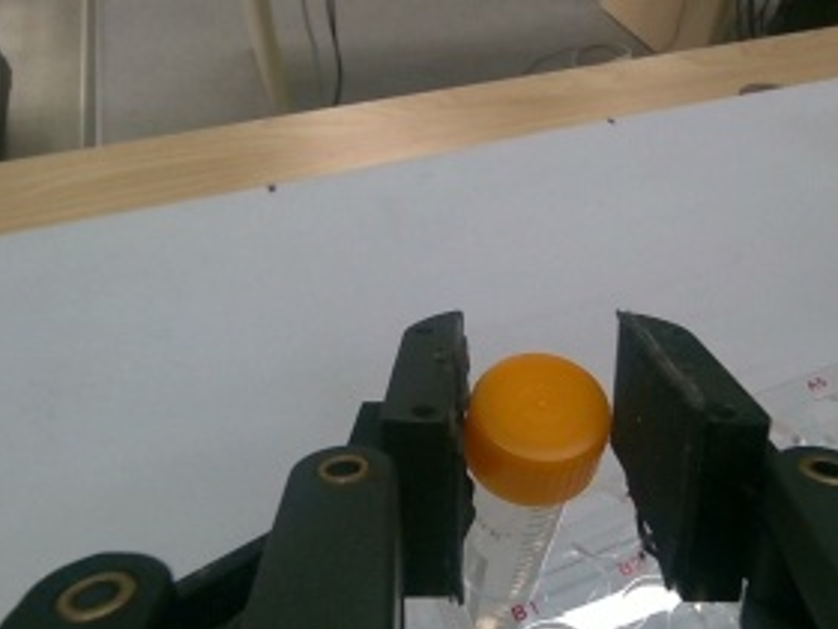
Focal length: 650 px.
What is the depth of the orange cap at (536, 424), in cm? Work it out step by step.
True size: about 2.0 cm
Endpoints: (518, 500), (553, 358)
Size in the image = sqrt((553 - 518)^2 + (500 - 358)^2) = 146 px
Distance = focal length * true size / size in the image = 650 * 2.0 / 146 = 8.9 cm
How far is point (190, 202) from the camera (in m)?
0.32
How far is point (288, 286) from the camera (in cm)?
28.1
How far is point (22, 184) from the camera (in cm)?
35.3
